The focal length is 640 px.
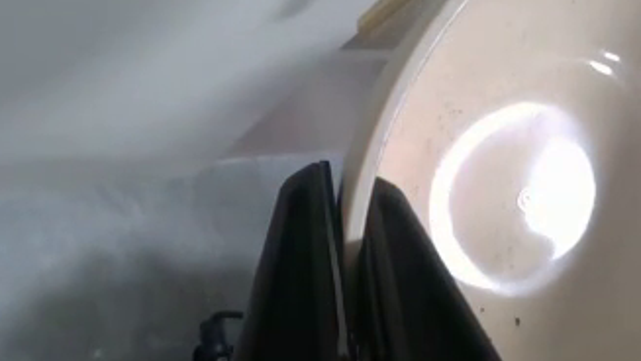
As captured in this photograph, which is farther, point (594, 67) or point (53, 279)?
point (53, 279)

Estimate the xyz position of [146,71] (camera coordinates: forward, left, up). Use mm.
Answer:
(359, 98, 60)

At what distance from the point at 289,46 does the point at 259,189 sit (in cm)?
52.6

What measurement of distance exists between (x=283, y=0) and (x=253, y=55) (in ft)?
0.224

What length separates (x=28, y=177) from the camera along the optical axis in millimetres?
547

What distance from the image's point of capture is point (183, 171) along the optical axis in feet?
2.193

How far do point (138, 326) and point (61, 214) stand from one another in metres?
0.166

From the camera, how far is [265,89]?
442mm

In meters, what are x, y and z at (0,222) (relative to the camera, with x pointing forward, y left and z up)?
(0.725, 0.371, -0.049)

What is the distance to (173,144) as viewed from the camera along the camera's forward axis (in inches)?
21.29

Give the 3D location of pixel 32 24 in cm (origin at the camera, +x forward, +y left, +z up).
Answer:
(27.3, 12.3, 6.6)

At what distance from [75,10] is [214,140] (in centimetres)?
30.0

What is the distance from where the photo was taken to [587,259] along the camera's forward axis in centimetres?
18.9

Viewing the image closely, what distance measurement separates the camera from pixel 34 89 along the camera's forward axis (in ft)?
1.141

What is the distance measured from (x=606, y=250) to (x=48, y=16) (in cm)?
23.2

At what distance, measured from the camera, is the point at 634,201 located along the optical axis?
18.8 centimetres

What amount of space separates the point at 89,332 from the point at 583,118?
70.3cm

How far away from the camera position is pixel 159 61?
13.79 inches

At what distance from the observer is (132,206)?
80.0cm

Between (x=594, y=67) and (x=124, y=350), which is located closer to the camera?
(x=594, y=67)
